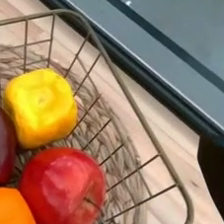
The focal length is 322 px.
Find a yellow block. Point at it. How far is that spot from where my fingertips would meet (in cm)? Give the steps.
Where the fingertips would meet: pixel (98, 144), depth ≈ 10.9 cm
Yellow block: pixel (39, 106), depth ≈ 31.2 cm
Ahead = object depth − fingertip depth = 31.2 − 10.9 = 20.3 cm
Right of the fingertips ≈ -3.8 cm
Down from the fingertips ≈ -0.3 cm
Straight-line distance = √(ahead² + right² + down²) = √(20.3² + (-3.8)² + (-0.3)²) = 20.7 cm
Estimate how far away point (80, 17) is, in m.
0.315
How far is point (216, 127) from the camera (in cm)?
42.4
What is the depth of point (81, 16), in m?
0.316
